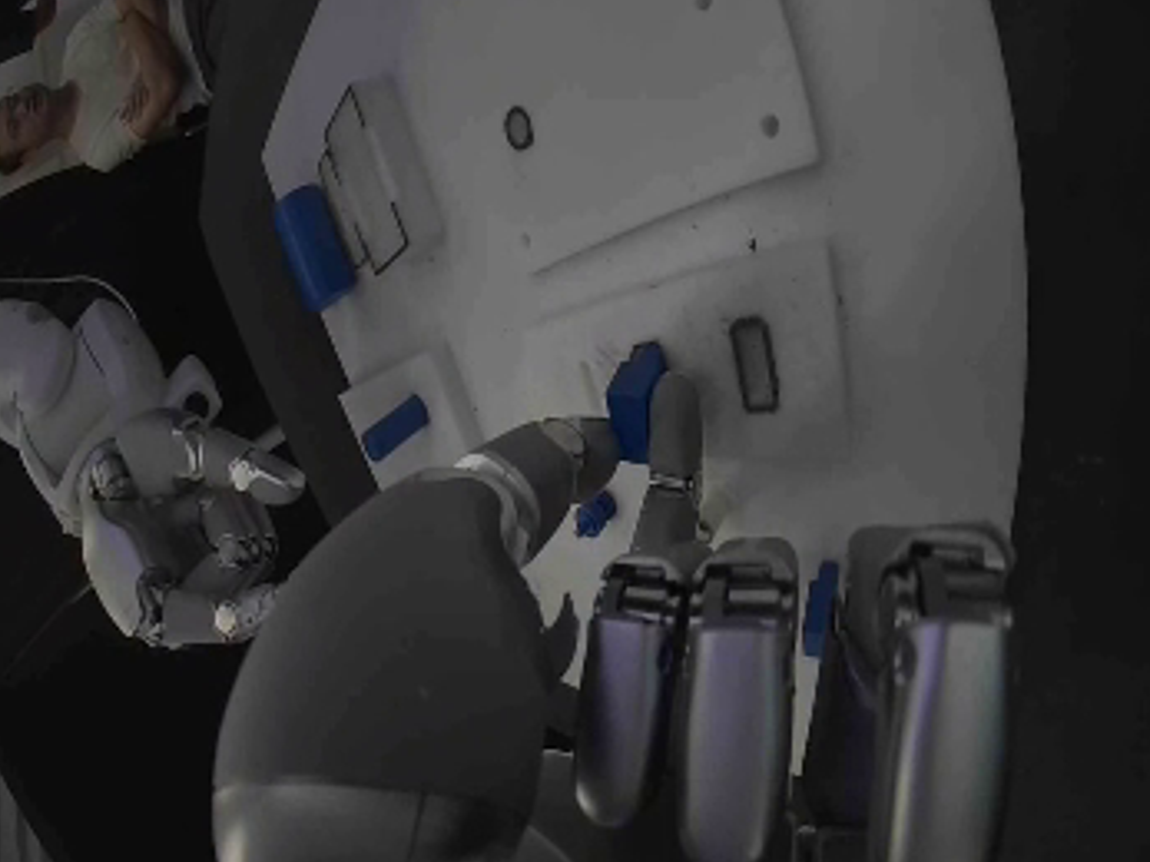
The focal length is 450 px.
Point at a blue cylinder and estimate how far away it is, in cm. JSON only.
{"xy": [306, 233], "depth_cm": 22.1}
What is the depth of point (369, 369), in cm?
29.3
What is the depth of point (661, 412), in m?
0.13
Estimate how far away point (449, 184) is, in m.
0.17
